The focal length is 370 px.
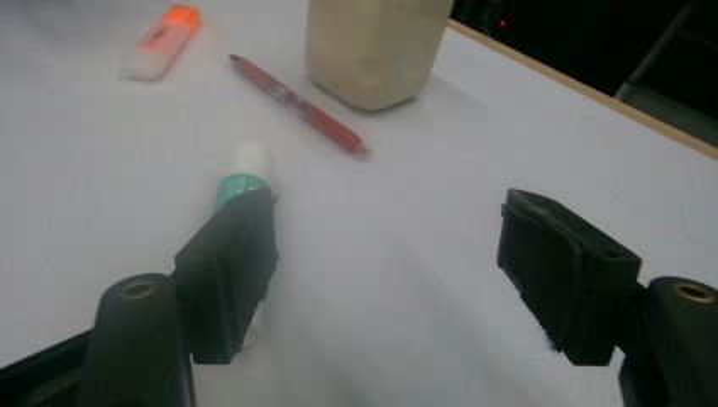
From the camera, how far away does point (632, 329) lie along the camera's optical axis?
65 millimetres

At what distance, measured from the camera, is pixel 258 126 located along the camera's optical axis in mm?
237

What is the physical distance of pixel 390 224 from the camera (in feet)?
0.642

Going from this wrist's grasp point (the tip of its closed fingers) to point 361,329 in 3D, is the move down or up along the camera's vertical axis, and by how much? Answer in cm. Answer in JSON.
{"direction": "down", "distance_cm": 4.5}

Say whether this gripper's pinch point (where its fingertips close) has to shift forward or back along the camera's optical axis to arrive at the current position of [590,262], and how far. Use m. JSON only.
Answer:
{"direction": "back", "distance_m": 0.044}

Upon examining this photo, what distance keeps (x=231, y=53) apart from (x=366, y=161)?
0.538 ft

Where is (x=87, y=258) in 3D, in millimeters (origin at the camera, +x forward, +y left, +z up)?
(150, 111, -23)

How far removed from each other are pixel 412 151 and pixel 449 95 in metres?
0.104

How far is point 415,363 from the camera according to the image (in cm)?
14.4

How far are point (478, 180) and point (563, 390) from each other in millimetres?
129

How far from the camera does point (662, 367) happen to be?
0.181 ft

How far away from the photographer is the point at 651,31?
4.114ft

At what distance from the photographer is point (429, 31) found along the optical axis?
24.9 centimetres

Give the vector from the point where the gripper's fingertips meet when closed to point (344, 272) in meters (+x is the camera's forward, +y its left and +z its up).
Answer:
(0.056, 0.015, -0.025)

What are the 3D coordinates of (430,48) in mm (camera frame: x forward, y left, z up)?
(263, -52, 111)

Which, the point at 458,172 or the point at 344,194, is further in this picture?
the point at 458,172

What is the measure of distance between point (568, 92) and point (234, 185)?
36.6 centimetres

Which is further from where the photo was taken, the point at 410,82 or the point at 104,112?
the point at 410,82

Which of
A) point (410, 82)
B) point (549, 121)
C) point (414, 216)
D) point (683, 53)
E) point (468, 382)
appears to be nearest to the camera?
point (468, 382)

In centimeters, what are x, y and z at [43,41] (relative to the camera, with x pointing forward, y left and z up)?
(26.3, 22.7, 11.6)

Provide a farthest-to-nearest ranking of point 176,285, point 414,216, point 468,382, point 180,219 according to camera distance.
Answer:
point 414,216 → point 180,219 → point 468,382 → point 176,285

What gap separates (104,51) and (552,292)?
32.5cm

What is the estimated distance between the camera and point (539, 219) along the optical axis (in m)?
0.083

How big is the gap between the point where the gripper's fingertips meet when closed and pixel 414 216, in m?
0.093

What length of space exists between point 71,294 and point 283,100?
16.8cm

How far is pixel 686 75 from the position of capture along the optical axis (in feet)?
4.112
